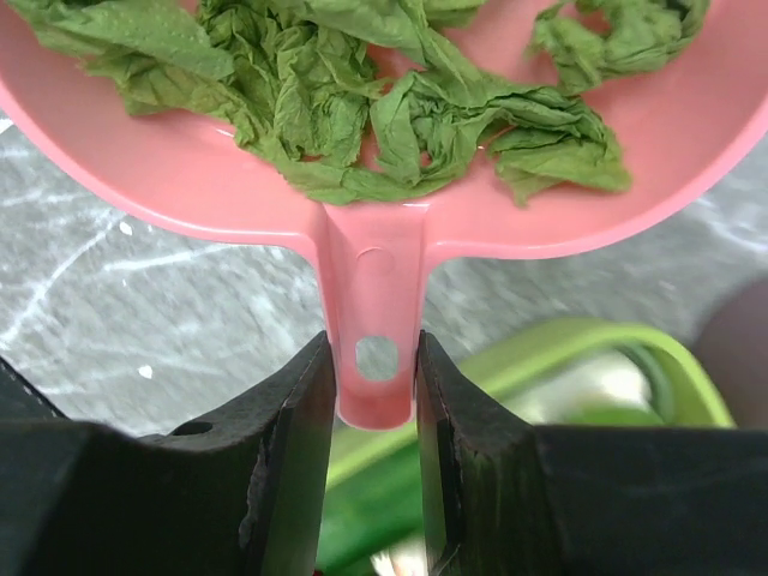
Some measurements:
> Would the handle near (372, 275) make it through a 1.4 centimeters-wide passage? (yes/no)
no
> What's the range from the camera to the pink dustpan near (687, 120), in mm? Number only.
90
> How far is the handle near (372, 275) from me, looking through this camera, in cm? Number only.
12.4
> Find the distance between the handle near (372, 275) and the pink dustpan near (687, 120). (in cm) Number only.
7.6
